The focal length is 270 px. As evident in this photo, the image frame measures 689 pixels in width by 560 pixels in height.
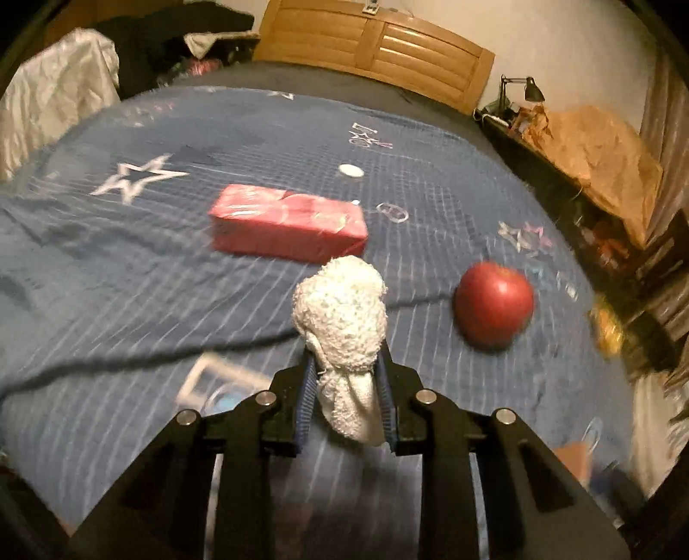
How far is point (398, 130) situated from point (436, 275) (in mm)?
520

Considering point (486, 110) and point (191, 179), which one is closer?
point (191, 179)

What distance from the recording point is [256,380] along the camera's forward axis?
0.152m

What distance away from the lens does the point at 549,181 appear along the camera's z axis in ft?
3.154

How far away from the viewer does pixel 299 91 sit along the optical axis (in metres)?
0.711

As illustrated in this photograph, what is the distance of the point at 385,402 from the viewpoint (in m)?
0.077

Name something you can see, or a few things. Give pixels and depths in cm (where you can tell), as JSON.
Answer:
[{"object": "crumpled white tissue wad", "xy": [342, 310], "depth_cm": 9.8}, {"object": "blue bedspread", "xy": [129, 267], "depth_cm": 17.1}, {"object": "small white disc", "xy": [351, 170], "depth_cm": 36.9}, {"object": "desk lamp", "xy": [532, 90]}, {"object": "pink rectangular pack", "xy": [289, 222], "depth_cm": 20.2}, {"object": "red apple", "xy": [494, 304], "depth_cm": 18.9}]

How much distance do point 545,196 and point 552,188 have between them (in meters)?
0.061

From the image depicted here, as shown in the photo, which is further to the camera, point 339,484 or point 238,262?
point 238,262

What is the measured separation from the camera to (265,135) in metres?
0.397

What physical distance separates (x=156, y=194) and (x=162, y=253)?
0.341 ft

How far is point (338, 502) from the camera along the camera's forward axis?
11.1cm

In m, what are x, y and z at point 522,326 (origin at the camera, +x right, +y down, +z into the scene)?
(0.153, 0.037, 0.192)

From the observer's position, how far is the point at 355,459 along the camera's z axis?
133 millimetres

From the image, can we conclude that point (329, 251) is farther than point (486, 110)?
No

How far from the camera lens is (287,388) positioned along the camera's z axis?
0.081 meters

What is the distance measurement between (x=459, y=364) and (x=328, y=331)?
0.485 ft

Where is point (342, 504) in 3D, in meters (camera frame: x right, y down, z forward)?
(-0.002, 0.124, 0.111)
